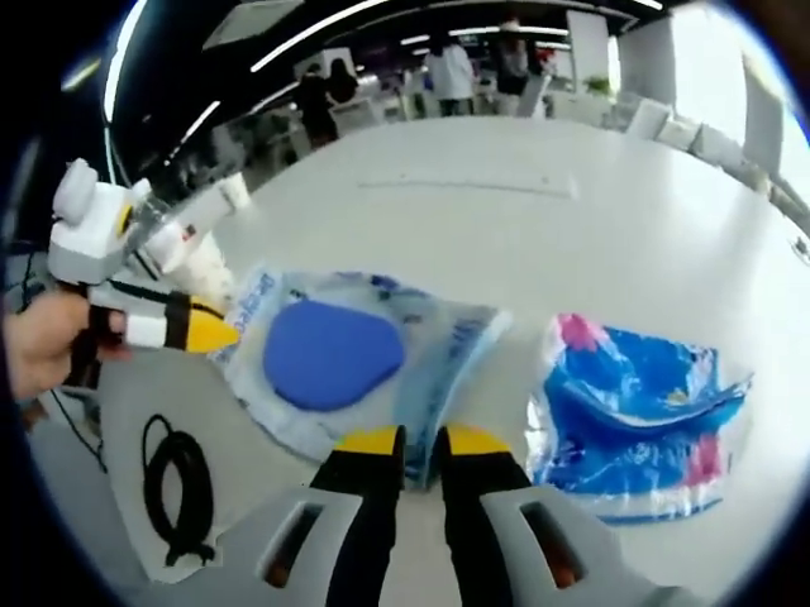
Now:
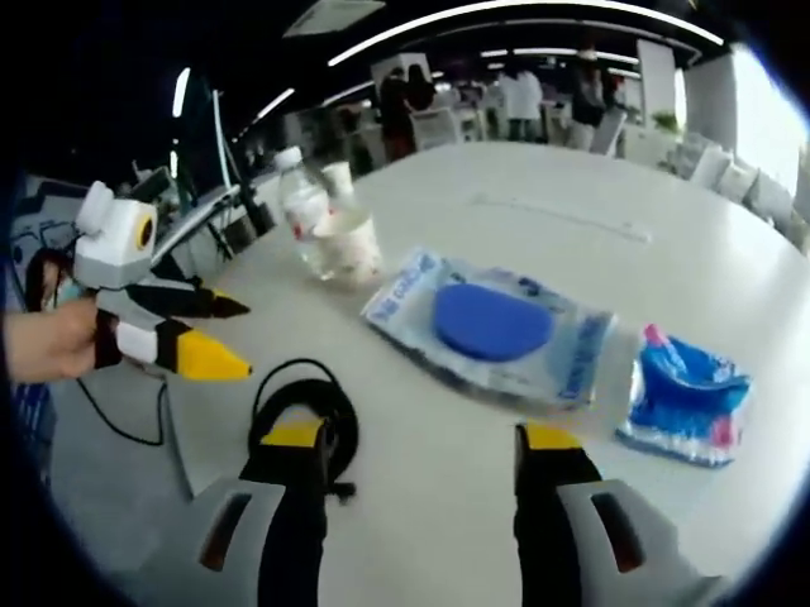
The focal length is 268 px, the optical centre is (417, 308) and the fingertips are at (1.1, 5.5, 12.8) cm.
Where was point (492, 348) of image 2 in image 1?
[319, 392]
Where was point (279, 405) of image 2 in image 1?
[158, 466]
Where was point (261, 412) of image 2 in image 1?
[148, 475]
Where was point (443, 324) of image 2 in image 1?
[269, 363]
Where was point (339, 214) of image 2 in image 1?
[192, 240]
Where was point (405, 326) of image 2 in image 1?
[242, 368]
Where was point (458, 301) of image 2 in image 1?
[291, 328]
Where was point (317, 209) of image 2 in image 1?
[169, 239]
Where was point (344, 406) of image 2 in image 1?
[201, 466]
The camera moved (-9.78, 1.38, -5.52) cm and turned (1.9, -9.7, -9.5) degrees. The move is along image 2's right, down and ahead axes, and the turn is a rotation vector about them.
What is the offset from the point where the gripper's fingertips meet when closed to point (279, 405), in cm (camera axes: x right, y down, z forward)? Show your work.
In image 1: (158, 466)
Lens distortion: too large to triangulate
Depth: about 20.3 cm
Right of the camera: about -12.3 cm
Down from the camera: about 8.6 cm
Offset = (right, down, depth) - fingertips = (-12.3, 8.6, 20.3) - (1.1, 5.5, 12.8) = (-13.4, 3.1, 7.5) cm
Would closing now pinch that exact spot? no
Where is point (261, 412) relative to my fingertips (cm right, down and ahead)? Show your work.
In image 1: (148, 475)
Lens distortion: too large to triangulate
Depth: about 19.9 cm
Right of the camera: about -14.1 cm
Down from the camera: about 9.5 cm
Offset = (right, down, depth) - fingertips = (-14.1, 9.5, 19.9) - (1.1, 5.5, 12.8) = (-15.2, 4.0, 7.1) cm
Would closing now pinch that exact spot? no
